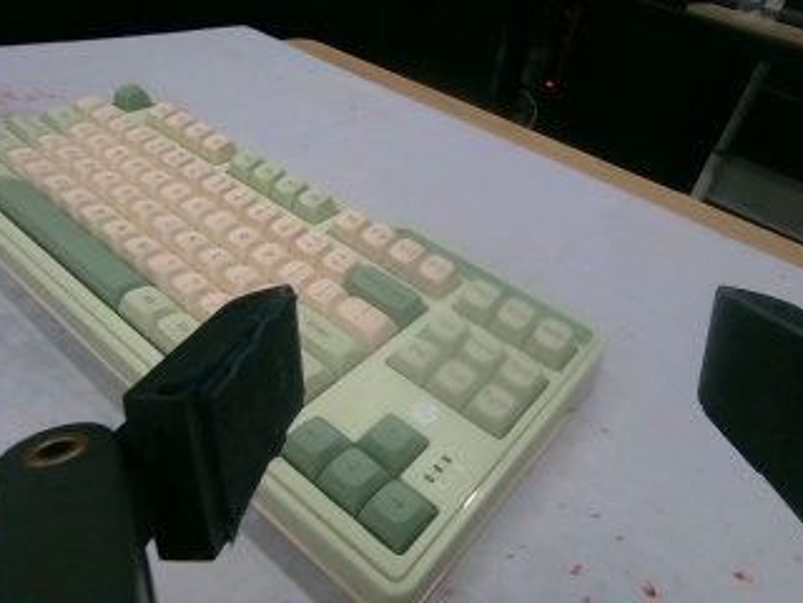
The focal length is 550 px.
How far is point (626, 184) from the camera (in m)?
0.508
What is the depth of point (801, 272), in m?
0.415
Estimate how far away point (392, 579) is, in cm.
16.2
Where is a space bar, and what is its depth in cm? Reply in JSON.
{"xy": [76, 249], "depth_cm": 24.4}
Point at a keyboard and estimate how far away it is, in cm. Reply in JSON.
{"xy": [144, 219], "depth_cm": 26.9}
